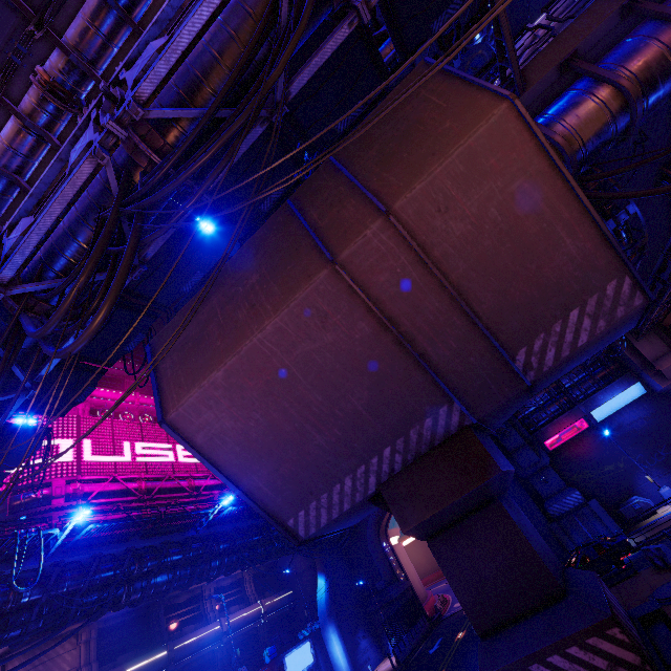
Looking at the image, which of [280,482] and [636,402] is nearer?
[280,482]

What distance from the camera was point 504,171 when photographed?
6293 mm

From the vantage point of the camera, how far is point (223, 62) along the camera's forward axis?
6535 mm

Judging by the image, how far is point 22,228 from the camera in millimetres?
7727

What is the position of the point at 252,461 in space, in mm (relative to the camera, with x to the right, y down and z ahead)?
(-2104, 3189, 8469)

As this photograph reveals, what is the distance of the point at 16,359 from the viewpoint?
8508 millimetres

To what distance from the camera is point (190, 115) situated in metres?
6.55

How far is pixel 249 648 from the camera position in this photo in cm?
3064

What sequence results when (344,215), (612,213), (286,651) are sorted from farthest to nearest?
(286,651) → (612,213) → (344,215)

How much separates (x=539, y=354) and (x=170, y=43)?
30.4 ft

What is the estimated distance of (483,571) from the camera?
712 centimetres

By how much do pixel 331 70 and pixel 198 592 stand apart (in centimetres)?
3925

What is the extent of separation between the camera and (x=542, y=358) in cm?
726

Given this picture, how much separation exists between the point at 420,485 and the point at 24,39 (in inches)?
557

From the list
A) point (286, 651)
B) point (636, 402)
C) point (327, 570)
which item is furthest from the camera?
point (327, 570)

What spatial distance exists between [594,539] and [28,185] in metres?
32.1

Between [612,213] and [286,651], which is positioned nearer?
[612,213]

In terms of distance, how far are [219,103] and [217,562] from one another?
2523cm

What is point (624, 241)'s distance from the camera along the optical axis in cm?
1173

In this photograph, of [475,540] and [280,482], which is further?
[280,482]

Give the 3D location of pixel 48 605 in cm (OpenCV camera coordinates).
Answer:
(-1245, 1172, 1457)

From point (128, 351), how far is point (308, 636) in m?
28.7

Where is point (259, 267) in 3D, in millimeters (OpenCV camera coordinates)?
(-1859, -1653, 8203)
